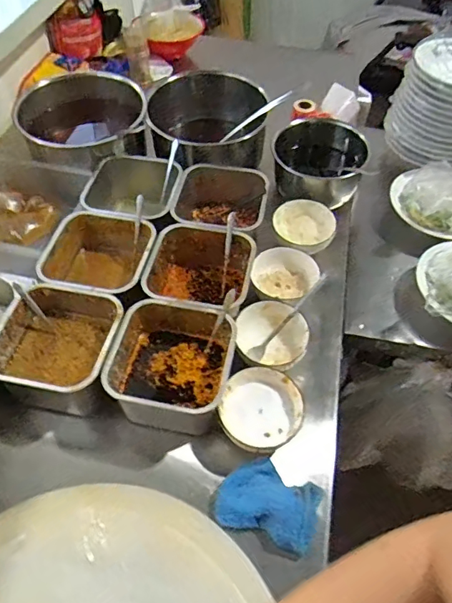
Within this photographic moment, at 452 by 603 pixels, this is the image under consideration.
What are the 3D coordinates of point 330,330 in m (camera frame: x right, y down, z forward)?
(0.173, 0.046, 0.799)

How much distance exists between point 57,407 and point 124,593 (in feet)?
0.839

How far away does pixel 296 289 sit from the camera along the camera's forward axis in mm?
840

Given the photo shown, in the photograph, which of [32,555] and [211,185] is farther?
[211,185]

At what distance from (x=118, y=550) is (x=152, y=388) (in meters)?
0.194

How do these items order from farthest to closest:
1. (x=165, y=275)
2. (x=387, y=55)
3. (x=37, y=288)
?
(x=387, y=55), (x=165, y=275), (x=37, y=288)

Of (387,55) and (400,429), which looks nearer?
(400,429)

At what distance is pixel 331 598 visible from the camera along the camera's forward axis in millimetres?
383

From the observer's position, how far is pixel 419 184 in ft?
2.941

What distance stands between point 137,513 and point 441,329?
1.760ft

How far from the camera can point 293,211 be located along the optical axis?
0.927 m

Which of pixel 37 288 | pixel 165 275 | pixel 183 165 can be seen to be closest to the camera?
pixel 37 288

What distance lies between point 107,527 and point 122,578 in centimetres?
5.9

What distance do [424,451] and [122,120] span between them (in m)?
0.894

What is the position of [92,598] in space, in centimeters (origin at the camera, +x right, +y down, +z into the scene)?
(-15.2, 33.5, 57.4)

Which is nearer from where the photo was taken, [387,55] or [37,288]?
[37,288]

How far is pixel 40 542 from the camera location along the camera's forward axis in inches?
23.91

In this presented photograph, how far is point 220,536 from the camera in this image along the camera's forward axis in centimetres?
61.2

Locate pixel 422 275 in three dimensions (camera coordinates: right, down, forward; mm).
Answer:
(335, -45, 817)

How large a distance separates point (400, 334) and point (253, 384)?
274 millimetres

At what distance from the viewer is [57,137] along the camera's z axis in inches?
40.39

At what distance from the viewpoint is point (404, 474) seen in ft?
3.128

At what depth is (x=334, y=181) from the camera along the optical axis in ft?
3.084
